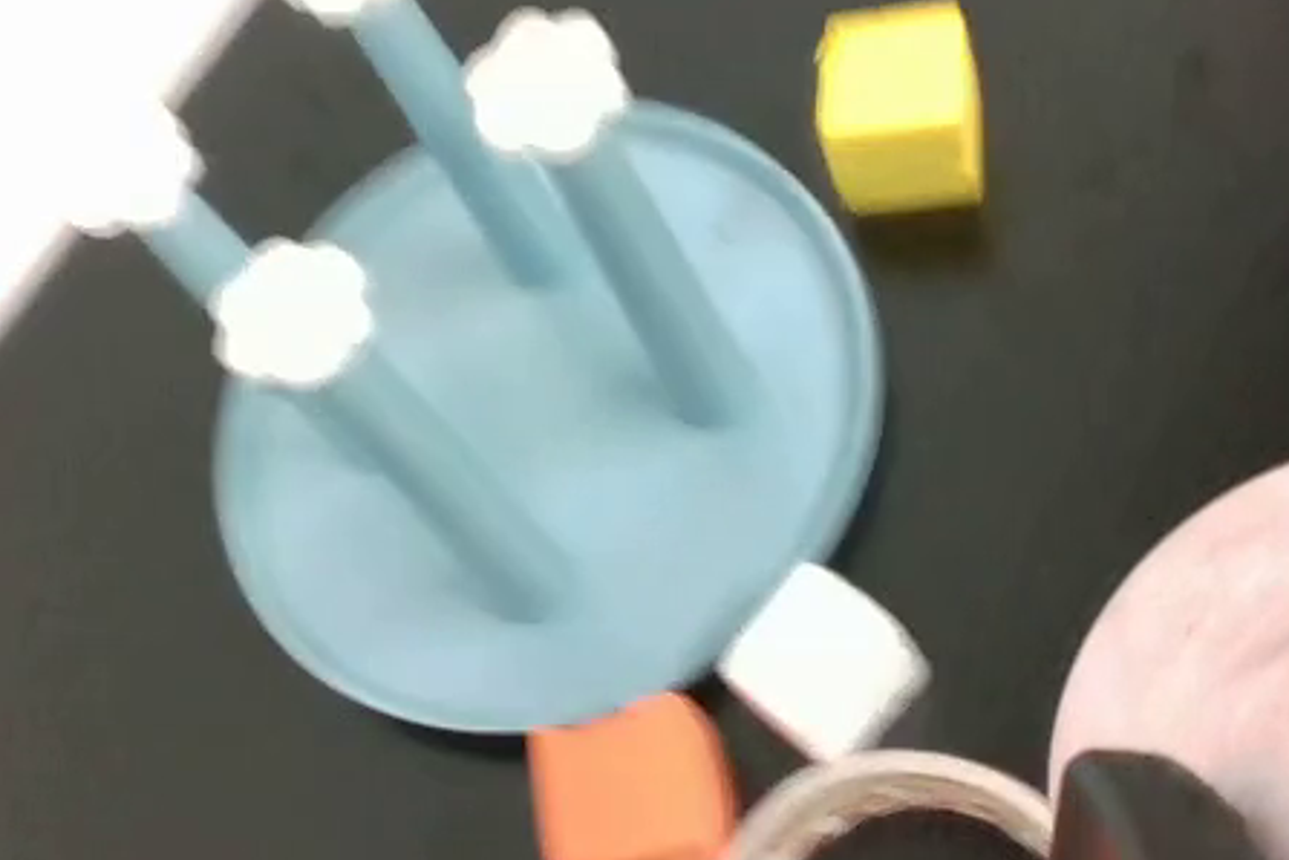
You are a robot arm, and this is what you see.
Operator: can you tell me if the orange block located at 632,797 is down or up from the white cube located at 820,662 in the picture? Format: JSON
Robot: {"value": "down"}
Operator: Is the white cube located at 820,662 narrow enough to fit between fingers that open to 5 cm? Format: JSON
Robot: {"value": true}
